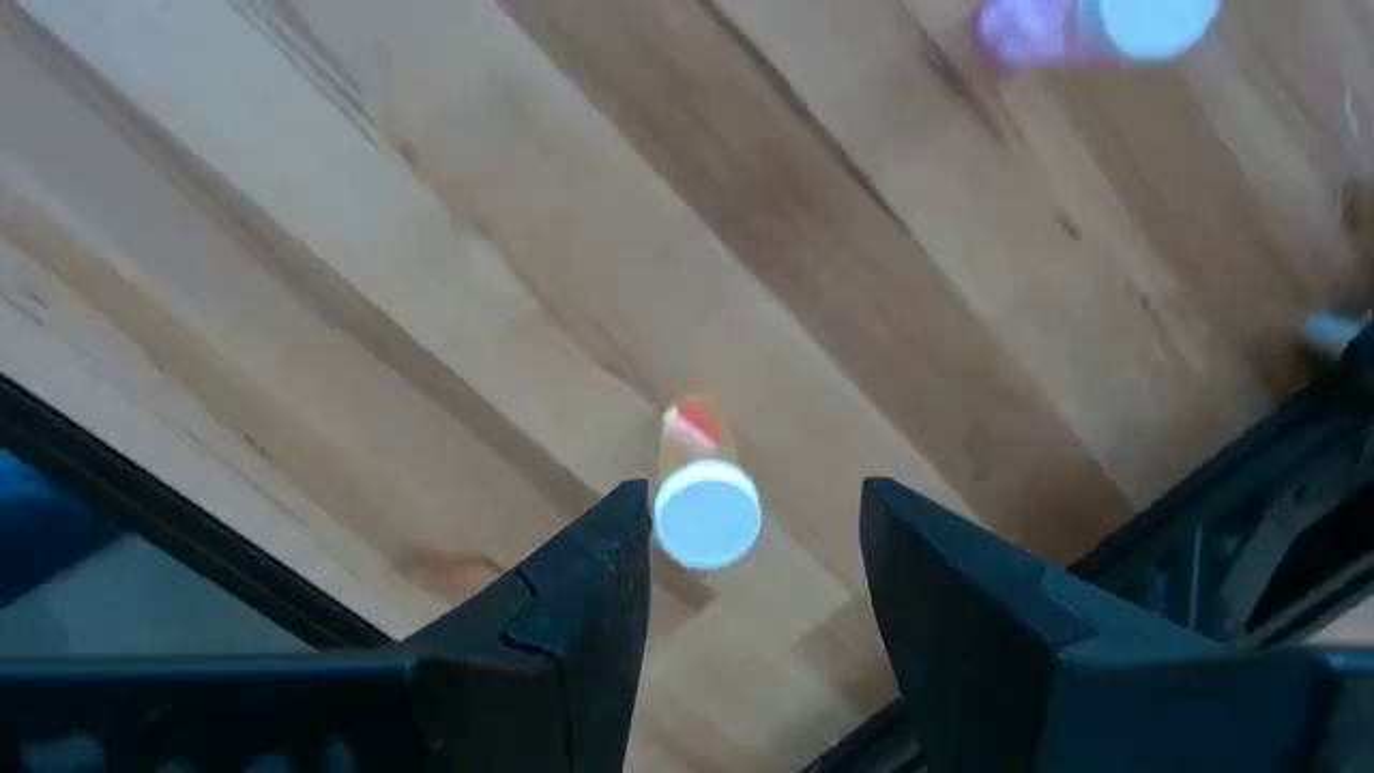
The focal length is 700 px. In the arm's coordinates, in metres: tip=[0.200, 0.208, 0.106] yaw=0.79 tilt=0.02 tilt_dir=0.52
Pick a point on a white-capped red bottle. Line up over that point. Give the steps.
White-capped red bottle: pixel (692, 430)
Spot straight below the gripper: (728, 314)
Error right in the picture ≈ -0.012 m
Error up in the picture ≈ -0.032 m
Picture right, in the arm's axes = (cos(yaw), sin(yaw)) = (cos(0.79), sin(0.79)) = (0.704, 0.710)
Picture up, in the arm's axes = (-sin(yaw), cos(yaw)) = (-0.710, 0.704)
Move = error right × picture right + error up × picture up = -0.012 × (0.704, 0.710) + (-0.032) × (-0.710, 0.704) = (0.014, -0.031) m
New position = tip + move = (0.200, 0.208) + (0.014, -0.031) = (0.214, 0.177) m
Distance to move = √(0.014² + (-0.031)²) = 0.034 m
Lined up before the move (within 0.02 m)? 0.034 ≥ 0.02, so no
